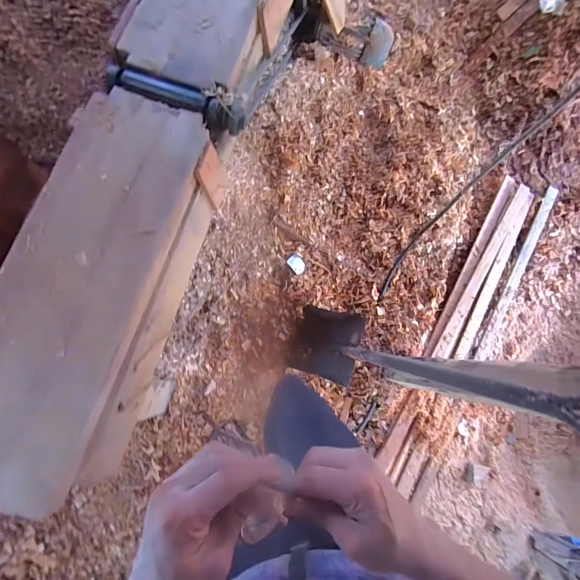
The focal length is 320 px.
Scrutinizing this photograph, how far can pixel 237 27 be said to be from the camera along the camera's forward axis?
837mm

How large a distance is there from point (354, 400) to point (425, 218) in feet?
2.439

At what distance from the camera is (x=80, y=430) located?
24.87 inches

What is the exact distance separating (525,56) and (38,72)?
200.8cm

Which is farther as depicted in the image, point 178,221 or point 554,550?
point 554,550

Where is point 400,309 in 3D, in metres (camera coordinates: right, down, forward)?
(0.424, 0.075, 1.244)

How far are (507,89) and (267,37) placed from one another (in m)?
1.132

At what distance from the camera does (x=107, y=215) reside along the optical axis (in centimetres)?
70.8

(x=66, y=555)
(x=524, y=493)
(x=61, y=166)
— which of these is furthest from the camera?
(x=524, y=493)

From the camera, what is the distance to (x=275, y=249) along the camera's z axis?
1219 millimetres

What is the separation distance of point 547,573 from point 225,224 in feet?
5.294

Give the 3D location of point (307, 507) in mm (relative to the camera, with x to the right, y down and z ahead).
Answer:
(15, 183, 273)

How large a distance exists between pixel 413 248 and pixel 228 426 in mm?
962

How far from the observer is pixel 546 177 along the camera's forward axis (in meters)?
1.379

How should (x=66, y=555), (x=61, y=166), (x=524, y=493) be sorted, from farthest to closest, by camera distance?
(x=524, y=493)
(x=66, y=555)
(x=61, y=166)

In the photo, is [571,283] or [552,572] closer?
[552,572]

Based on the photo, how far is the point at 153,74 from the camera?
788 millimetres

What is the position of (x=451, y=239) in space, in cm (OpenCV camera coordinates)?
(64.1, -20.1, 128.1)

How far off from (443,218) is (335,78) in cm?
76.9

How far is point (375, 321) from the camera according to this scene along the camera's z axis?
48.67 inches

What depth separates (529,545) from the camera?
3.770 ft

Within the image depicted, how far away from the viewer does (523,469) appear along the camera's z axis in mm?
1297
